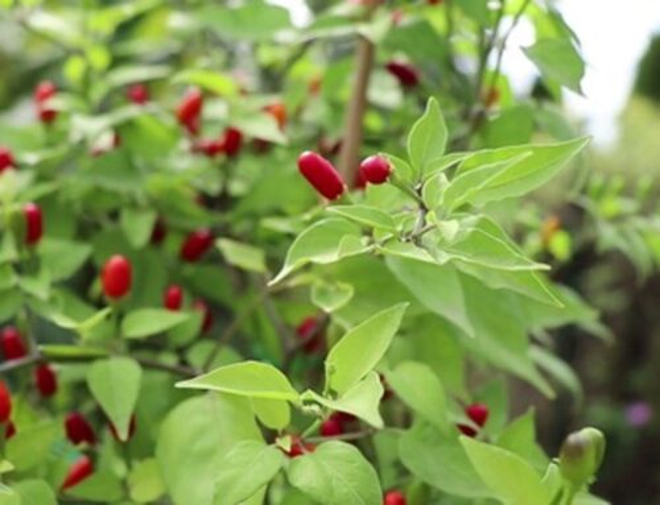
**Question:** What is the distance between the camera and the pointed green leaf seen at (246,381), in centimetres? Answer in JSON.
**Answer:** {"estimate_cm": 46.5}

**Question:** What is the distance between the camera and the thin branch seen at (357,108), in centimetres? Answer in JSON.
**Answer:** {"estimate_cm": 71.5}

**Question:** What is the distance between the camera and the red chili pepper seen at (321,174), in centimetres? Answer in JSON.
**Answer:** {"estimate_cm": 53.1}

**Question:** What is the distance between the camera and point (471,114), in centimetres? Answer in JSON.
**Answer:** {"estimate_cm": 67.9}

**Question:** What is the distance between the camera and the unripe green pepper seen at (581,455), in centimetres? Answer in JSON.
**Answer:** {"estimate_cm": 46.2}

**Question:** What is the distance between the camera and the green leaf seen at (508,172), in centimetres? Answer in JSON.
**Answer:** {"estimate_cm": 47.0}

